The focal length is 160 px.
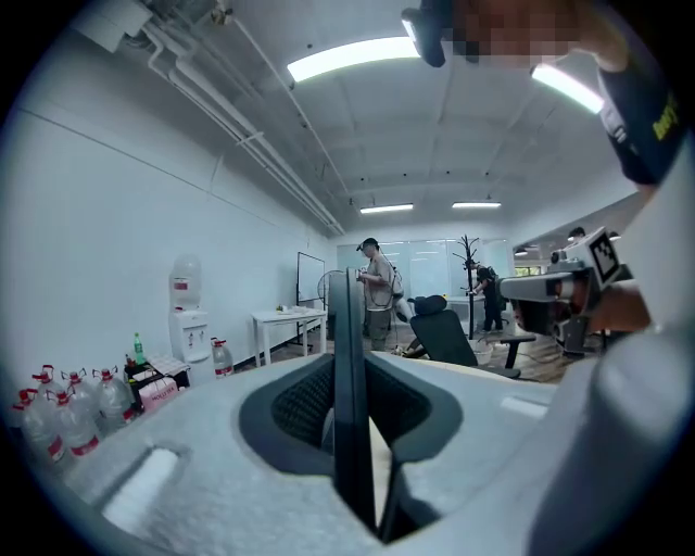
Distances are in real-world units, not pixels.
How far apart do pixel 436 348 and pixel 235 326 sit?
2213mm

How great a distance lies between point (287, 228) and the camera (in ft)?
10.038

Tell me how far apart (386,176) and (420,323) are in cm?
398.3

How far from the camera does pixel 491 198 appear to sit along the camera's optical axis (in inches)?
146.25

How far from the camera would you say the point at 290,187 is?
2515 mm

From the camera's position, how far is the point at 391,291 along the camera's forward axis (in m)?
1.978

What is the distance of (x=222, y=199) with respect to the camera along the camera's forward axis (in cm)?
163.1

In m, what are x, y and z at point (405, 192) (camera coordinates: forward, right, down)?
(4.348, 1.703, -2.386)

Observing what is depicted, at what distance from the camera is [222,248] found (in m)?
1.690

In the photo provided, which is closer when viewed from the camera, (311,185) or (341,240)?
(311,185)

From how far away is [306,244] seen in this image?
149.77 inches

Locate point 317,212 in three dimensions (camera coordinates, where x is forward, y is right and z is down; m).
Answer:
(3.483, -0.655, -1.383)

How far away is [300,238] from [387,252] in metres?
2.635

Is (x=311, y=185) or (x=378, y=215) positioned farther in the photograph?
(x=378, y=215)

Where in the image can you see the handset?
[344, 402]

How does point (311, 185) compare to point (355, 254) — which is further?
point (355, 254)

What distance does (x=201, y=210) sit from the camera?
1379 millimetres

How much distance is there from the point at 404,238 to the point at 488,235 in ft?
9.063
